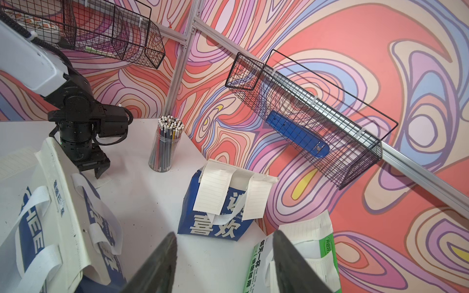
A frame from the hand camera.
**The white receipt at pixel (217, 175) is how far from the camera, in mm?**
~388 mm

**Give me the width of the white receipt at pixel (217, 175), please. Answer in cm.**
~6.9 cm

